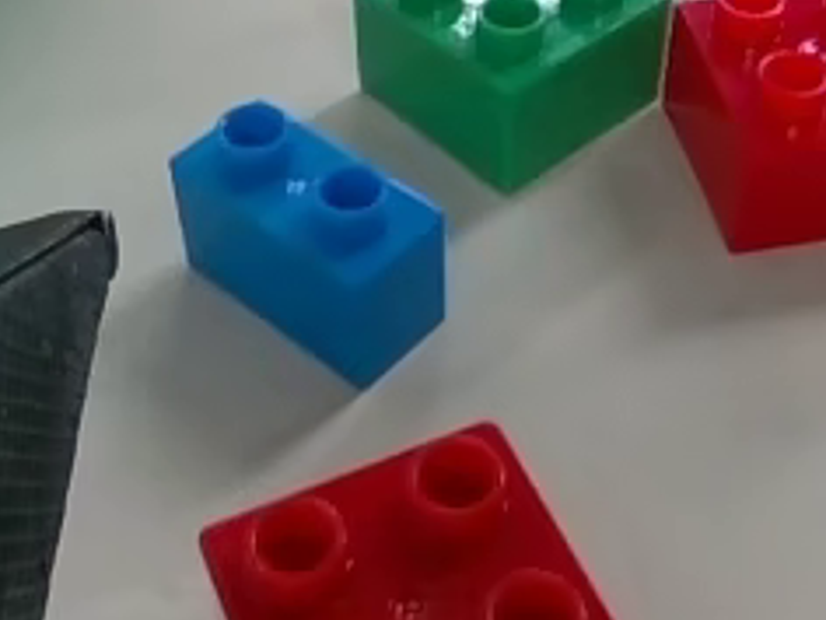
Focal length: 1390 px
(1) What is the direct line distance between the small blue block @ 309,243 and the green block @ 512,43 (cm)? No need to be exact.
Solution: Estimated: 4 cm.
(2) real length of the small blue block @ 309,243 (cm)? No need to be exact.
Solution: Roughly 4 cm at its longest.
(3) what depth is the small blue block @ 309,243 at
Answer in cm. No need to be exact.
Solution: Around 16 cm.
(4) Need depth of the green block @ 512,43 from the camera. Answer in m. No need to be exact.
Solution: The depth is 0.19 m.
